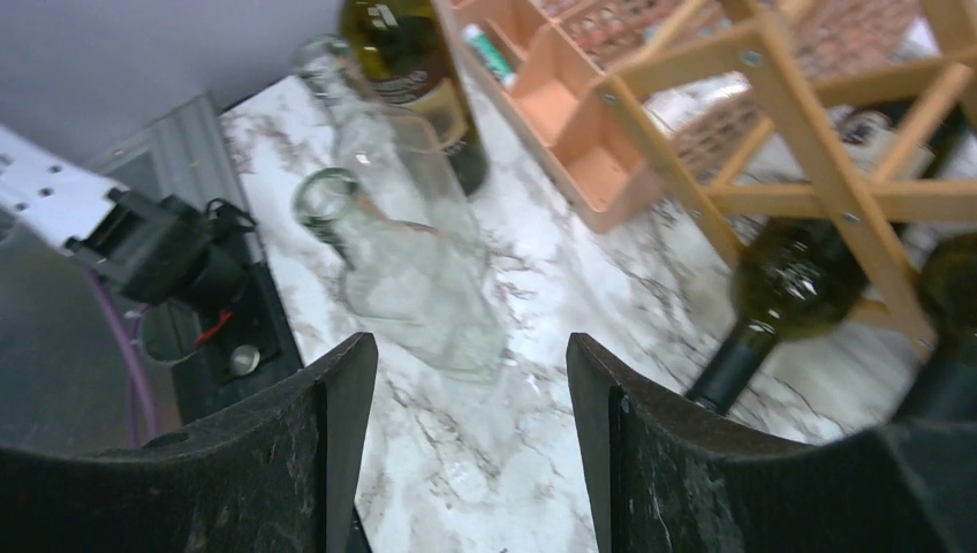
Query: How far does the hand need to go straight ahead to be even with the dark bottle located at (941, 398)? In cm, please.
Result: around 1.8 cm
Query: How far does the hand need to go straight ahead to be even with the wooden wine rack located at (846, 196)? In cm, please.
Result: around 11.0 cm
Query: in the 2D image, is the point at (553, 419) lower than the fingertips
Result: yes
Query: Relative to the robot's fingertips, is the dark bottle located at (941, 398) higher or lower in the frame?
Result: lower
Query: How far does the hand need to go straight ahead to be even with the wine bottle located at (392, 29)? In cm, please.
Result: around 25.7 cm
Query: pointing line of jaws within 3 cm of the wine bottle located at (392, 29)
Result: no
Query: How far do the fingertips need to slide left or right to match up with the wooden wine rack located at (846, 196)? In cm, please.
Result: 18.3 cm to the right
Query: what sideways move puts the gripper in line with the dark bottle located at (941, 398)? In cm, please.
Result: 20.3 cm to the right
